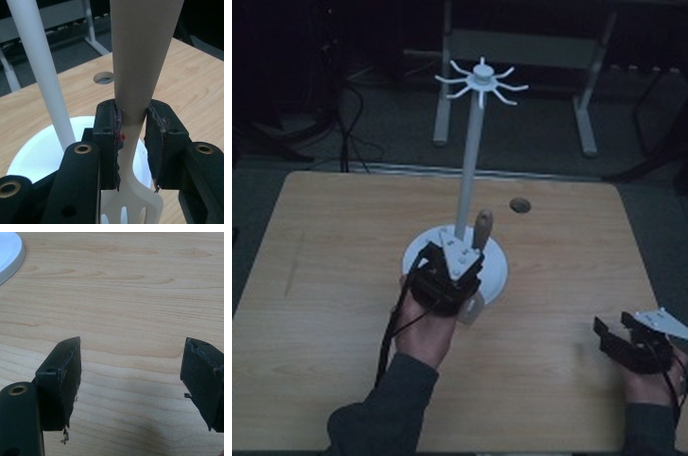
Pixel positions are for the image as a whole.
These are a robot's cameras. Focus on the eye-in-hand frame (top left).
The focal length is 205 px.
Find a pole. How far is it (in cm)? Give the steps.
Position in the image: (39, 72)
Opposite edges: (34, 74), (54, 66)
Apparent size = √((54 − 34)² + (74 − 66)²) = 22 px
Real size ≈ 1.8 cm
Distance from the camera = focal length × real size ÷ apparent size = 205 × 1.8 ÷ 22 = 16.8 cm
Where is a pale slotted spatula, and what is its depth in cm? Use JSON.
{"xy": [139, 54], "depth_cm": 6.6}
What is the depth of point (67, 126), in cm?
21.8
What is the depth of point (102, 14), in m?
2.10
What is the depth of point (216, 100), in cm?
38.1
